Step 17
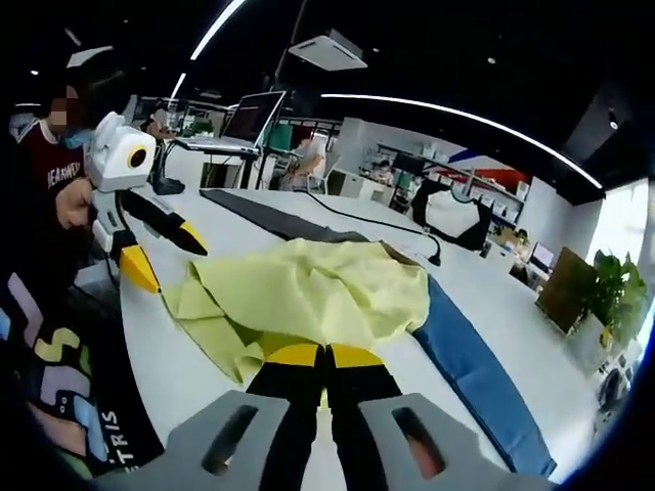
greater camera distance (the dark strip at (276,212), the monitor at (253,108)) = monitor
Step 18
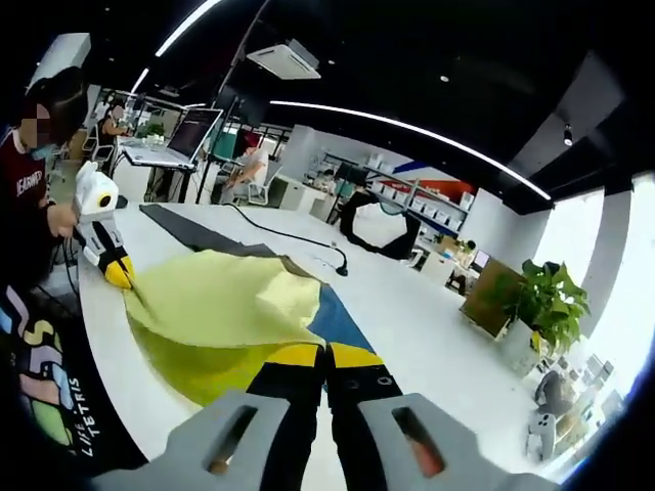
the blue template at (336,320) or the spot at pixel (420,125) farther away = spot at pixel (420,125)
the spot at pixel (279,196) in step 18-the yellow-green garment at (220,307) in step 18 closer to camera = yellow-green garment at (220,307) in step 18
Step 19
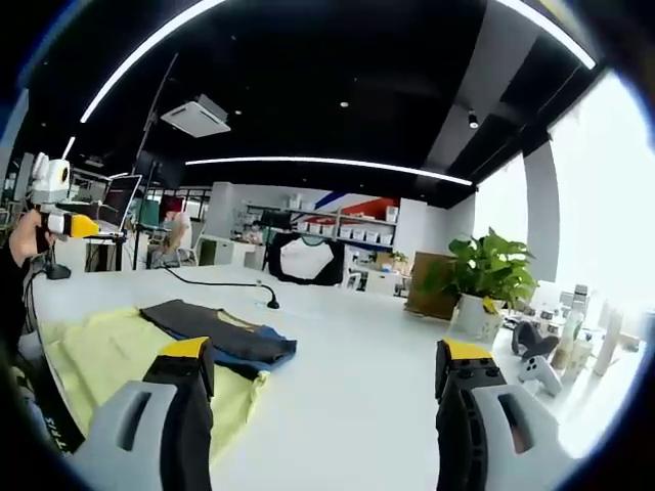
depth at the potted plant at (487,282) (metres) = 0.516
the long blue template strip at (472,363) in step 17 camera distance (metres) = 0.192
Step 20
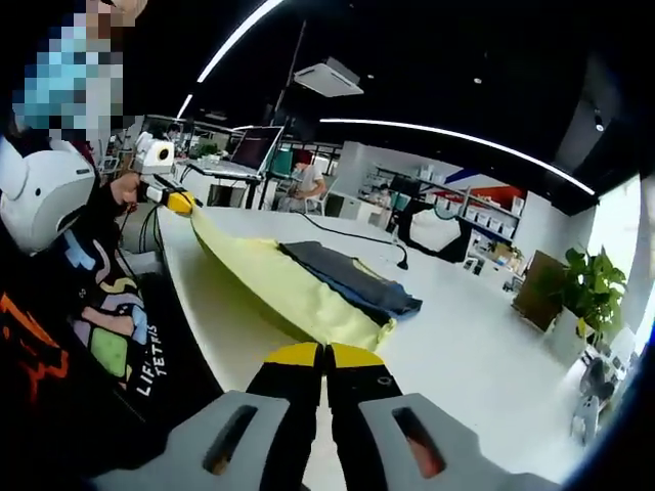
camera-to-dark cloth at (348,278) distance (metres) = 0.427
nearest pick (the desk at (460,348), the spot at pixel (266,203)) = desk at (460,348)
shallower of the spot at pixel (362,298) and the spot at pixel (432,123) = spot at pixel (362,298)
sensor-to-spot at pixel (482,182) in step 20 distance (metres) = 4.068
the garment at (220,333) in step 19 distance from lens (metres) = 0.356
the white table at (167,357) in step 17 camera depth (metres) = 0.116
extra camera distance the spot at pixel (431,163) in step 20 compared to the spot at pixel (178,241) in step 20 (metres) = 4.541
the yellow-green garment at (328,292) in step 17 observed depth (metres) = 0.218
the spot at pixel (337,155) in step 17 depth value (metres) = 2.560
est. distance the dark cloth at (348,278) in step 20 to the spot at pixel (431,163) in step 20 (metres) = 5.687
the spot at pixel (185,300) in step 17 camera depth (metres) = 0.168
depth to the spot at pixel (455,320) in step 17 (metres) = 0.275
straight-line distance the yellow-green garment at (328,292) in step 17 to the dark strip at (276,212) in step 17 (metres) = 0.327
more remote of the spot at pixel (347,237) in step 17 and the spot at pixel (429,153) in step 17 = spot at pixel (429,153) in step 17
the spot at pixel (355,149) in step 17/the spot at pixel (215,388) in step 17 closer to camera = spot at pixel (215,388) in step 17
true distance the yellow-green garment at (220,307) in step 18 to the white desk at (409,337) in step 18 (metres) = 0.381
